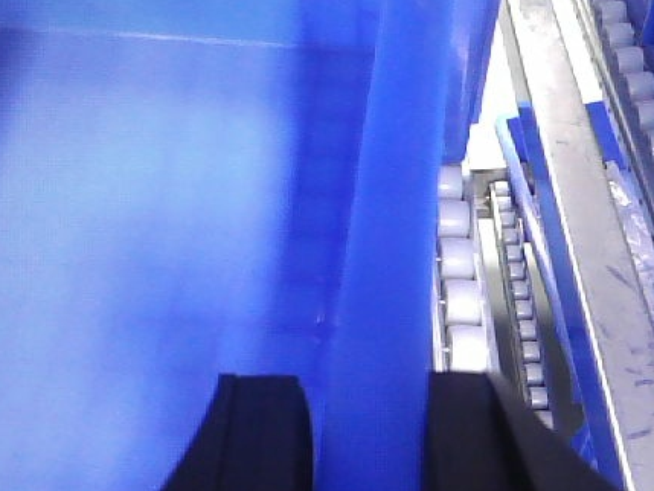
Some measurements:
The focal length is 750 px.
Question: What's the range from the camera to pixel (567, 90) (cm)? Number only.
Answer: 55.6

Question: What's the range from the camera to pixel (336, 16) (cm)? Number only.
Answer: 34.7

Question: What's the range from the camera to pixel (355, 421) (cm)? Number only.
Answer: 10.1

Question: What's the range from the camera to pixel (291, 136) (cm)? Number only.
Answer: 33.7

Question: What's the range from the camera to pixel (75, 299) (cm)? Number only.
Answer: 30.2

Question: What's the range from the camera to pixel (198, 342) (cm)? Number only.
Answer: 29.0

